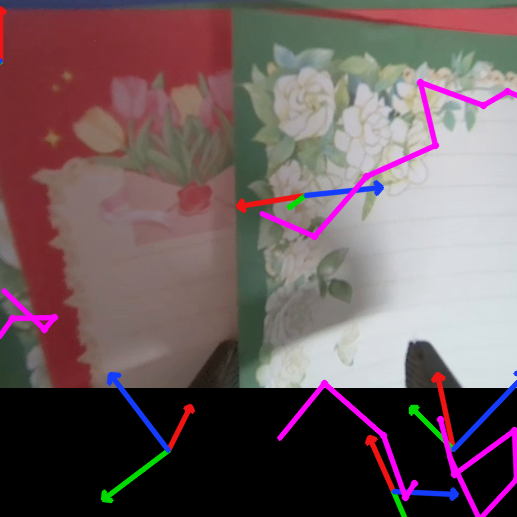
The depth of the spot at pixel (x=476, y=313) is 10.6 centimeters.
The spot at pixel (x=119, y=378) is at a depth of 10.0 centimeters.
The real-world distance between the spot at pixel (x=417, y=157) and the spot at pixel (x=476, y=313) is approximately 5.4 centimeters.
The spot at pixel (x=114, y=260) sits 9.0 centimeters from the camera.
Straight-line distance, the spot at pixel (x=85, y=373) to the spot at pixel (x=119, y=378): 0.8 centimeters.
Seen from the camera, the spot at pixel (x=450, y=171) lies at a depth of 9.1 centimeters.
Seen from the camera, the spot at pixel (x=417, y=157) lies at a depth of 8.9 centimeters.
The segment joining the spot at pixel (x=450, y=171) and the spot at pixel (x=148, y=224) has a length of 7.8 centimeters.
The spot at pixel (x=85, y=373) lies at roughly 9.8 centimeters from the camera.
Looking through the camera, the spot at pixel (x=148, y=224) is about 8.9 centimeters away.
